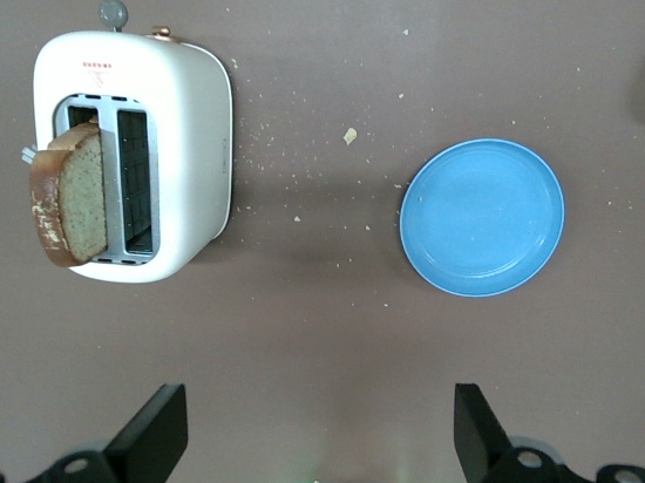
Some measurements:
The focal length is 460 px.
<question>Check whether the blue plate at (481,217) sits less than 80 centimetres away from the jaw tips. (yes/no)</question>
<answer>yes</answer>
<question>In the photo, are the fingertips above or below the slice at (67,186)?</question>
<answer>In the photo, the fingertips are below the slice at (67,186).</answer>
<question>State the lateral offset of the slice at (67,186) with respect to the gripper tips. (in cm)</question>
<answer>Should be 20.5 centimetres to the left.</answer>
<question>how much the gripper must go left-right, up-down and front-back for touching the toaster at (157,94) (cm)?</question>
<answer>Travel 15.0 centimetres to the left, 14.9 centimetres up and 22.4 centimetres forward.</answer>
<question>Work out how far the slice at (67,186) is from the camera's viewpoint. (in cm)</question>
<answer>The slice at (67,186) sits about 34.2 centimetres away.</answer>
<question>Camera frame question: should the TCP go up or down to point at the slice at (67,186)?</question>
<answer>Up, in the image.</answer>
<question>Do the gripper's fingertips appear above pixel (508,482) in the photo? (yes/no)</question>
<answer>Yes.</answer>
